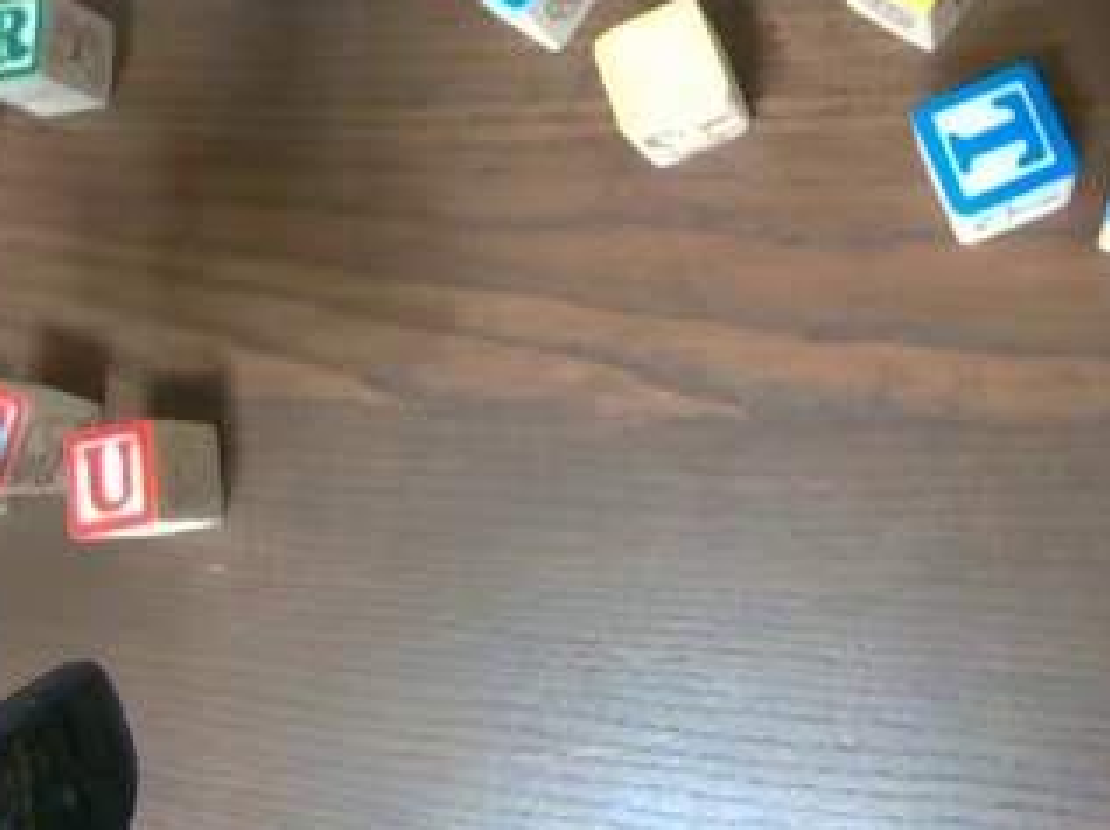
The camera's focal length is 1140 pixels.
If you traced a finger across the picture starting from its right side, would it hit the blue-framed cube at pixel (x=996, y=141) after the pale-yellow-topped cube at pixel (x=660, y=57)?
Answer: no
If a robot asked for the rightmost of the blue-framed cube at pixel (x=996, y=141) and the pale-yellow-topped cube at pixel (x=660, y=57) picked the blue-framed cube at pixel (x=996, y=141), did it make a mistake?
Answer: no
